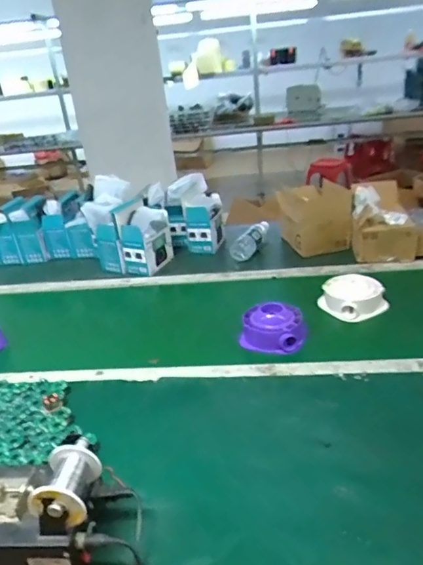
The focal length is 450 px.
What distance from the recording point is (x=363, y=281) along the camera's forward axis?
3.587ft

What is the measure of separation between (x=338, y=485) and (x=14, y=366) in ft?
4.549

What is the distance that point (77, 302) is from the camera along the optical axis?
64.28 inches

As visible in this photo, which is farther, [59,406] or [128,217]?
[128,217]

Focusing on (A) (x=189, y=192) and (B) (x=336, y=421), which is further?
(A) (x=189, y=192)

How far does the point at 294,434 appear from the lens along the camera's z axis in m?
0.736

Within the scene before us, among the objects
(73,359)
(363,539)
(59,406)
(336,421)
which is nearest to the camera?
(363,539)

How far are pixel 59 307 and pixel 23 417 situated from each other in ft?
2.915

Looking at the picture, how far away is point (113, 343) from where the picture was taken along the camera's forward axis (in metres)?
1.659

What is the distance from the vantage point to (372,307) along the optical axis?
1057mm

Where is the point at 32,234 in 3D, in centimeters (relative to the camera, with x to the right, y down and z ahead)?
(-61.6, -16.3, 153.2)

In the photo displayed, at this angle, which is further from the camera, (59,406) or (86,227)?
(86,227)

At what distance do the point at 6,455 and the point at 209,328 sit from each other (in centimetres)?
86.1

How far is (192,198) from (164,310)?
39.6 cm

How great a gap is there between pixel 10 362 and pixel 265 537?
138.3 centimetres

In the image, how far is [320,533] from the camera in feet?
1.875

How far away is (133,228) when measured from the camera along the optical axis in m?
1.312

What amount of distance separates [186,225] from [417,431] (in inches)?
37.93

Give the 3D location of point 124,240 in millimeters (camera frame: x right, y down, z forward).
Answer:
(-265, -126, 1349)

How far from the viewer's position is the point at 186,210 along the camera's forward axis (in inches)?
56.80

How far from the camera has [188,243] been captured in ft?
4.968

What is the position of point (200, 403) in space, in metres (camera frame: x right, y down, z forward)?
(-0.020, 0.221, 0.816)

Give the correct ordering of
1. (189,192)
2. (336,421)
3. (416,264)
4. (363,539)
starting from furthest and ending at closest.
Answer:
(189,192)
(416,264)
(336,421)
(363,539)
